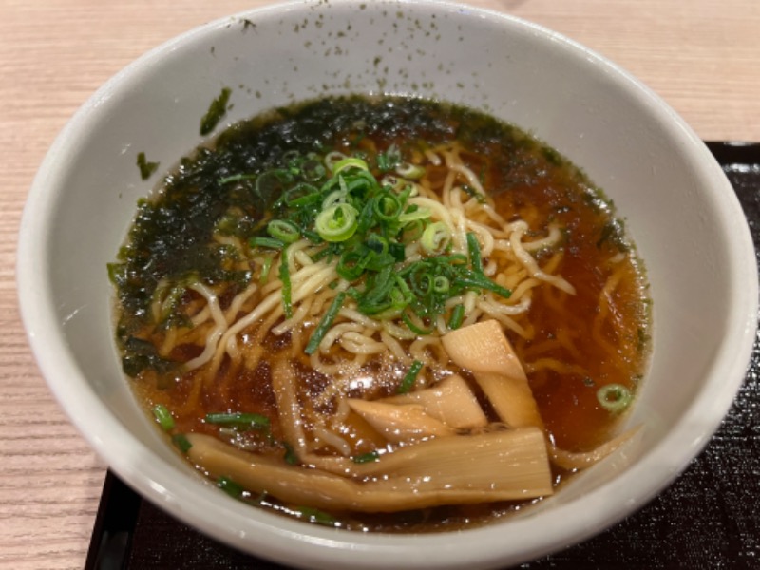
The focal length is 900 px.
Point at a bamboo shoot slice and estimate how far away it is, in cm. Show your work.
Pixel: (401, 485)
Edges: (201, 468), (549, 471)
Span in the image = √((549 - 201)² + (471 - 468)²) = 348 px
Actual span ≈ 7.9 cm
Depth = focal length × actual span / span in the image = 900 × 7.9 / 348 = 20.4 cm
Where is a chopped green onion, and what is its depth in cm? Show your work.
Pixel: (286, 283)
Edges: (283, 250), (288, 317)
Span in the image = √((288 - 283)² + (317 - 250)²) = 67 px
Actual span ≈ 1.9 cm
Depth = focal length × actual span / span in the image = 900 × 1.9 / 67 = 25.5 cm
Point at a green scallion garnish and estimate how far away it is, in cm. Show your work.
Pixel: (238, 420)
Edges: (205, 418), (269, 422)
Span in the image = √((269 - 205)² + (422 - 418)²) = 64 px
Actual span ≈ 1.6 cm
Depth = focal length × actual span / span in the image = 900 × 1.6 / 64 = 22.5 cm
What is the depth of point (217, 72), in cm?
27.2
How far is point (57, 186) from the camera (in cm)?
21.9
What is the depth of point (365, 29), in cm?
28.2
